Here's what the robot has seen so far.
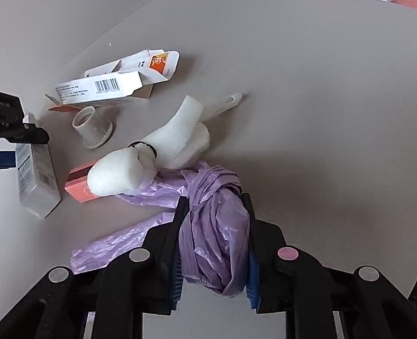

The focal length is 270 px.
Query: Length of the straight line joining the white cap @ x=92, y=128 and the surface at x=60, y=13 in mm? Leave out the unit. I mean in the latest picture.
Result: 281
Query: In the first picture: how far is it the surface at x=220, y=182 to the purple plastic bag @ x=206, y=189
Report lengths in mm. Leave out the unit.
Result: 8
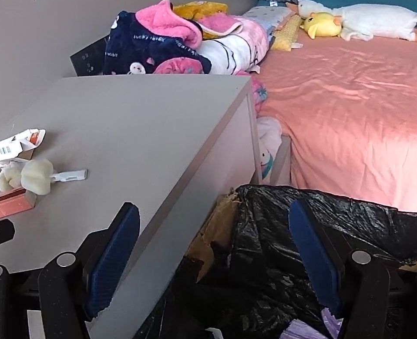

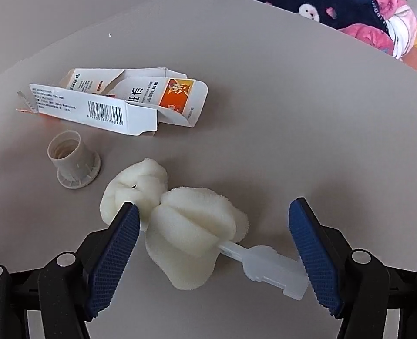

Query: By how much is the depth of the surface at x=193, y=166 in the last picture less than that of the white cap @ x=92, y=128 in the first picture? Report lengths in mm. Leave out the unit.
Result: 42
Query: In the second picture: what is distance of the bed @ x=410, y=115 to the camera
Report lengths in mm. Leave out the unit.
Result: 643
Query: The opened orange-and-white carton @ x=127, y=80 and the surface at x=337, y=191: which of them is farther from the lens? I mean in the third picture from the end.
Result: opened orange-and-white carton @ x=127, y=80
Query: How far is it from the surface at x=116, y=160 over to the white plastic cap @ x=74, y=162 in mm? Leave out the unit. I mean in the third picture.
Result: 31
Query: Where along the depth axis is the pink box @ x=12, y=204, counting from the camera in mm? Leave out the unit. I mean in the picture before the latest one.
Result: 239
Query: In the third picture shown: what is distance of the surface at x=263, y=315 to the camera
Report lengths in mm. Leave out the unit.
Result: 111
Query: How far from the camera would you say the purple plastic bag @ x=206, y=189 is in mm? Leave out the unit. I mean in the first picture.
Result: 119
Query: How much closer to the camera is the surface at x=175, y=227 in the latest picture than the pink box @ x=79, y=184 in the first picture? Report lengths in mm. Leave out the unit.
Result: 55
